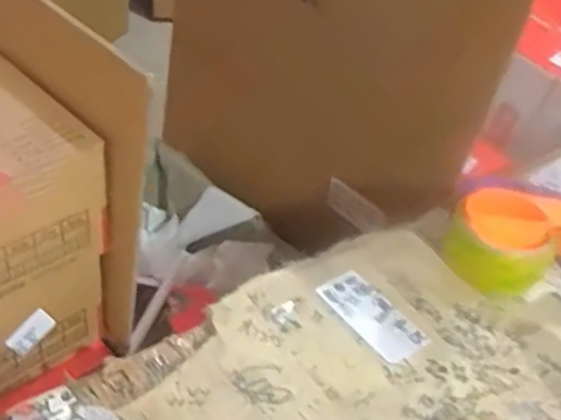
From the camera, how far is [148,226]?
1243 millimetres

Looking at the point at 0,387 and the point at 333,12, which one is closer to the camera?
the point at 0,387

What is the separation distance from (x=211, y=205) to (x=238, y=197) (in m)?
0.049

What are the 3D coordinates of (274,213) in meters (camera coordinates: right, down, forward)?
(-0.012, 0.008, 1.124)

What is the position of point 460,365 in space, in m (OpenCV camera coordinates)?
(0.153, 0.136, 0.645)

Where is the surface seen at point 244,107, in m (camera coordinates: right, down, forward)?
(-0.057, -0.150, 1.113)

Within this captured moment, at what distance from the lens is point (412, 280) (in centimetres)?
72.1

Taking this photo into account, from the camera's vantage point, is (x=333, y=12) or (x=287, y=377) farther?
(x=333, y=12)

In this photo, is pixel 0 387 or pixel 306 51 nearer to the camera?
pixel 0 387

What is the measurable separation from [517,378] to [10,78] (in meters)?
0.523

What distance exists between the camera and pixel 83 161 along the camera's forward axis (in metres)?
0.518

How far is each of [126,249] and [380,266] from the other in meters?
0.258

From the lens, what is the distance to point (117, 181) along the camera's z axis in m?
0.554

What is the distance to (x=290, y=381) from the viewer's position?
1.971 ft

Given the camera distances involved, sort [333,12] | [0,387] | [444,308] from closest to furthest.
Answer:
[0,387]
[444,308]
[333,12]

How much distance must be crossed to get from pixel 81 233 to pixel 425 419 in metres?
0.313

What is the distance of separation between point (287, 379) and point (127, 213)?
0.629ft

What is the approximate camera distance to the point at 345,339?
0.648 metres

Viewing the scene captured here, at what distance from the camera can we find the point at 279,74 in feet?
3.524

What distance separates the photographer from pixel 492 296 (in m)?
0.721

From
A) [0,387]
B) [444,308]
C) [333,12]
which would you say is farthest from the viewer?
[333,12]

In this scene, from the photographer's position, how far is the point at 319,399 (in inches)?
23.25

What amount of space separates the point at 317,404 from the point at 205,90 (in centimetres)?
68.3
